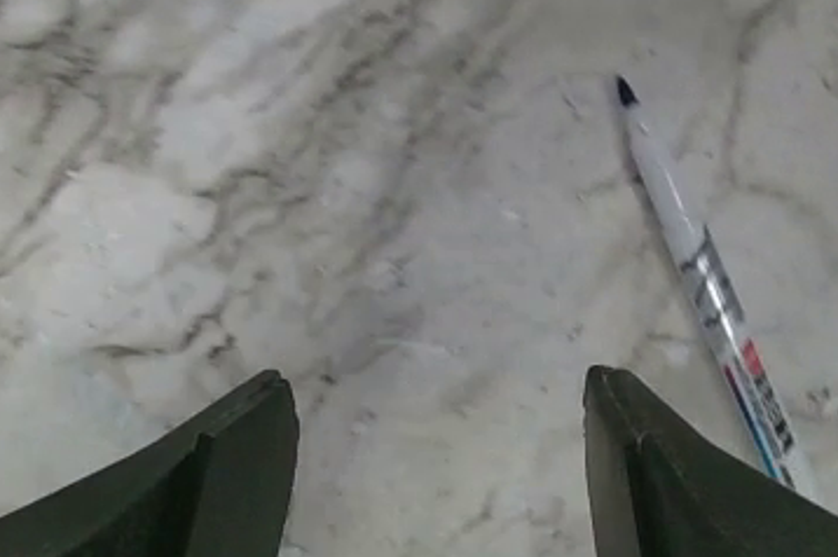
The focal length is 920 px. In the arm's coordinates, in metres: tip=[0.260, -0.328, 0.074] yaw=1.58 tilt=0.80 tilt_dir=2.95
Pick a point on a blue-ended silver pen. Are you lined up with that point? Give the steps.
Blue-ended silver pen: at (689, 239)
Going straight down, the gripper lands at: (396, 332)
Error right in the picture ≈ 0.068 m
Error up in the picture ≈ 0.019 m
Picture right, in the arm's axes = (cos(yaw), sin(yaw)) = (cos(1.58), sin(1.58)) = (-0.009, 1.000)
Picture up, in the arm's axes = (-sin(yaw), cos(yaw)) = (-1.000, -0.009)
Move = error right × picture right + error up × picture up = 0.068 × (-0.009, 1.000) + 0.019 × (-1.000, -0.009) = (-0.020, 0.068) m
Target = tip + move = (0.260, -0.328) + (-0.020, 0.068) = (0.240, -0.260) m
Length of the move = √((-0.020)² + 0.068²) = 0.071 m
Lined up (within 0.02 m)? 0.071 ≥ 0.02, so no
